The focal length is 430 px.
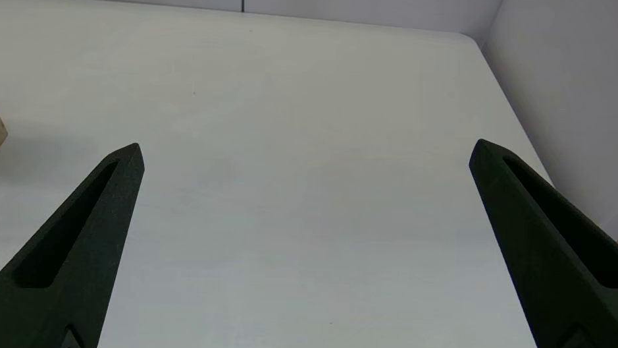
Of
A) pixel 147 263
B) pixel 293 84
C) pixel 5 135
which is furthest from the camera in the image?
pixel 293 84

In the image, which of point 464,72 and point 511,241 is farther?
point 464,72

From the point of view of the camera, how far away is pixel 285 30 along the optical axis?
594mm

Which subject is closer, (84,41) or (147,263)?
(147,263)

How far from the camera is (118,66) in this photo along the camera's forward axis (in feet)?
1.596

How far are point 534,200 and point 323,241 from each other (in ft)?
0.846

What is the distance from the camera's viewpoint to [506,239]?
103 millimetres

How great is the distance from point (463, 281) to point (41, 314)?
0.327 metres

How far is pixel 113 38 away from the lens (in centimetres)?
53.1

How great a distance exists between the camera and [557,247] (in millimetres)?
86

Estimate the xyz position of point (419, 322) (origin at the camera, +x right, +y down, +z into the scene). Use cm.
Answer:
(7.8, 10.6, 31.2)

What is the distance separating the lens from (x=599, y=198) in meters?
0.417

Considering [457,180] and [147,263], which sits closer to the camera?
[147,263]

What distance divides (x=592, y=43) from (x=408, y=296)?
12.60 inches

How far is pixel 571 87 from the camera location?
0.465 m

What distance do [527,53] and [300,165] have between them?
33.5 cm

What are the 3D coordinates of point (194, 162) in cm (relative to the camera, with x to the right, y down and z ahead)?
(-10.8, -1.1, 39.2)

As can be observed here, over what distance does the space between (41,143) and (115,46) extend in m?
0.190

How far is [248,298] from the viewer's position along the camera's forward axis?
304 millimetres

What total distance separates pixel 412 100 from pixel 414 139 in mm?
72

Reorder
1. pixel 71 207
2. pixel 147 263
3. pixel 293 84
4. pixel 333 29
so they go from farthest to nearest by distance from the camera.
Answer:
pixel 333 29
pixel 293 84
pixel 147 263
pixel 71 207

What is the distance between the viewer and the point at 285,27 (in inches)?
23.60

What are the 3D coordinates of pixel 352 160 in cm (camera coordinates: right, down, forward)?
(4.1, -1.3, 42.2)
